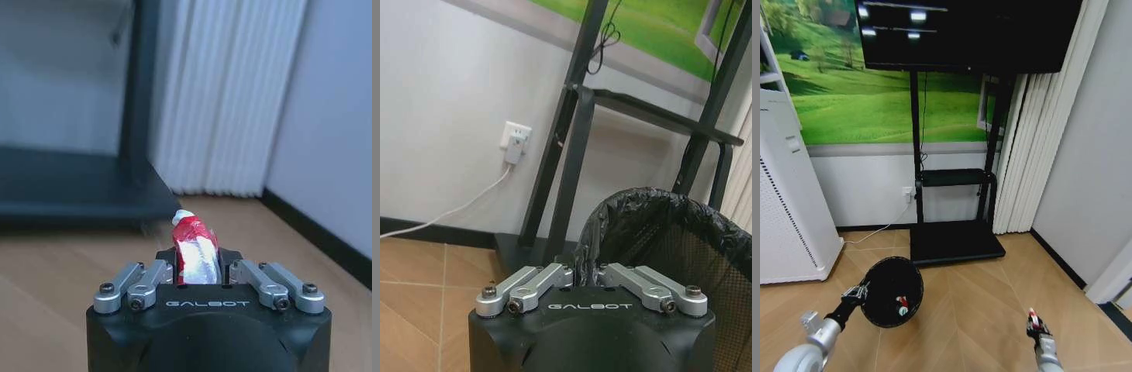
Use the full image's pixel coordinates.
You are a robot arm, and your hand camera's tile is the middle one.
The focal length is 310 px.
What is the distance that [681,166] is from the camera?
3.622ft

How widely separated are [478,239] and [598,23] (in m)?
0.750

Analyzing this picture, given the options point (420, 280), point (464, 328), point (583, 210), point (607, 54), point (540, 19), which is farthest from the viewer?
point (583, 210)

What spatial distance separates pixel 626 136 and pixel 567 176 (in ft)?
1.454

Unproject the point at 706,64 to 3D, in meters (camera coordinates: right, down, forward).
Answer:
(0.511, -0.441, 1.115)

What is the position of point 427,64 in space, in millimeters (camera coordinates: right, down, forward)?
(-379, -333, 832)

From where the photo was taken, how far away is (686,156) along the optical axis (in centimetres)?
109.2

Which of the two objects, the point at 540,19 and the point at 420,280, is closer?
the point at 420,280

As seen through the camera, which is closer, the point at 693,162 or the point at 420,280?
the point at 420,280

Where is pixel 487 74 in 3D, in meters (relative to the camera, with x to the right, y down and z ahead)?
(-0.228, -0.323, 0.889)

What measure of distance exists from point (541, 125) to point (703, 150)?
572 millimetres

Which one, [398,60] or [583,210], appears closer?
[398,60]

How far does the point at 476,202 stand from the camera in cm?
99.0

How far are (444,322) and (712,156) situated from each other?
3.346 ft

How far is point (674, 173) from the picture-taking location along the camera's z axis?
121.6 cm

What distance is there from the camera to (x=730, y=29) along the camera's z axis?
109.3 centimetres

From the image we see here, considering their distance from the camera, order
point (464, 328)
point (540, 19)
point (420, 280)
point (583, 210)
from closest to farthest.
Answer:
1. point (464, 328)
2. point (420, 280)
3. point (540, 19)
4. point (583, 210)

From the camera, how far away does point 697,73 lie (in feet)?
3.662

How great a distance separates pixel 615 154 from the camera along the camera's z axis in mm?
1106

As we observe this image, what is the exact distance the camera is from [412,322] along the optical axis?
0.648 m

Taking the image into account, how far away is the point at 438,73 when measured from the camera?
0.847 meters

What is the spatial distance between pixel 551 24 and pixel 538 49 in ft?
0.264

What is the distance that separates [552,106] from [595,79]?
0.556 feet
